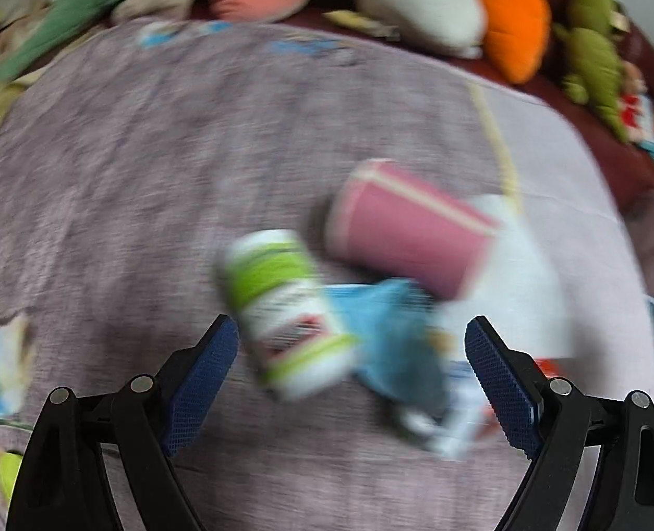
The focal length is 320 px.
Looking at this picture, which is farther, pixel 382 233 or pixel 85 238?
pixel 85 238

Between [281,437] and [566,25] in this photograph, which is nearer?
[281,437]

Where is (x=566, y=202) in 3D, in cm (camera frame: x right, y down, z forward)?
(30.2, -7.3, 31.7)

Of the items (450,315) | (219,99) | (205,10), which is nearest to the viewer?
(450,315)

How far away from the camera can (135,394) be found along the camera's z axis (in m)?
0.07

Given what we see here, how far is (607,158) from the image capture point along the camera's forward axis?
56.8 cm

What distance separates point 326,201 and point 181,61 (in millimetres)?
282

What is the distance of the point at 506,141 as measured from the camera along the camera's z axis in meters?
0.35

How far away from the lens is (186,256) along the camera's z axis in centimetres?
21.2

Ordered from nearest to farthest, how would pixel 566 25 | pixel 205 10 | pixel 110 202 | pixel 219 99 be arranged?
pixel 110 202 → pixel 219 99 → pixel 205 10 → pixel 566 25

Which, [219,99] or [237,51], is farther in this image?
[237,51]

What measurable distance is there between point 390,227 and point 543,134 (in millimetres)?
406

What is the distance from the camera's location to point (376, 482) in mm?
161

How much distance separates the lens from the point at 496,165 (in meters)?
0.32

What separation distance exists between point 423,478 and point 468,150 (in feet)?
1.06

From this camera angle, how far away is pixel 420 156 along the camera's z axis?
299mm

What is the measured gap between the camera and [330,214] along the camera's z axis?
0.25 metres

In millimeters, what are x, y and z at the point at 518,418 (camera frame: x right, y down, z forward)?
(49, 42, 66)

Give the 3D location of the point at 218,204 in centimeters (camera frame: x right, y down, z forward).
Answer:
(-8.5, -4.6, 23.6)

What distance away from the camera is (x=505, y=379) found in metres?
0.08

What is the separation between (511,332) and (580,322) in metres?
0.15

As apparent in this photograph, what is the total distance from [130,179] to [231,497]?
0.824 ft

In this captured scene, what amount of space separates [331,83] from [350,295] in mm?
279
